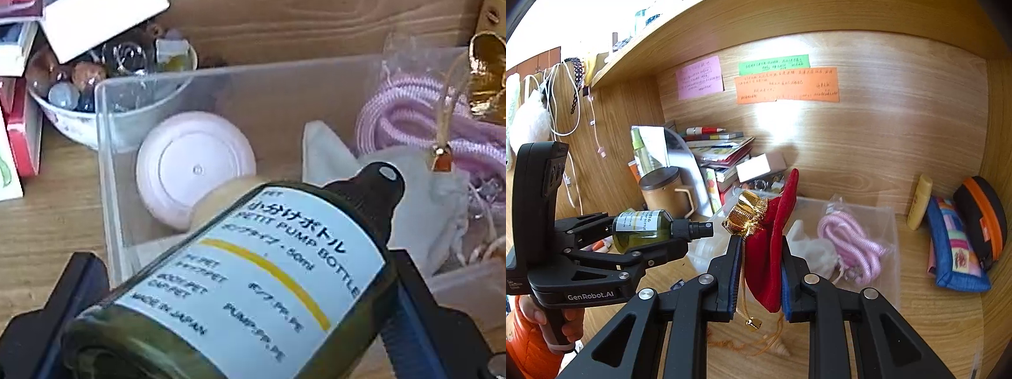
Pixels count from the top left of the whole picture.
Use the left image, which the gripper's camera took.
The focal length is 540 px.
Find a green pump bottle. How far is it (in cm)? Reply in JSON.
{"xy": [234, 339], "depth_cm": 7.0}
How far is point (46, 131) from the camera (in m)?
0.36
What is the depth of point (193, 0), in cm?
37.9
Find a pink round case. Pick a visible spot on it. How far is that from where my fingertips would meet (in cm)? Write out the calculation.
Where the fingertips would meet: at (242, 266), depth ≈ 13.1 cm
Pink round case: at (194, 164), depth ≈ 26.3 cm
Forward = object depth - fingertip depth = 26.3 - 13.1 = 13.2 cm
Right of the fingertips ≈ -2.4 cm
Down from the fingertips ≈ -1.6 cm
Distance = √(forward² + right² + down²) = √(13.2² + (-2.4)² + (-1.6)²) = 13.5 cm
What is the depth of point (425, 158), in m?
0.26
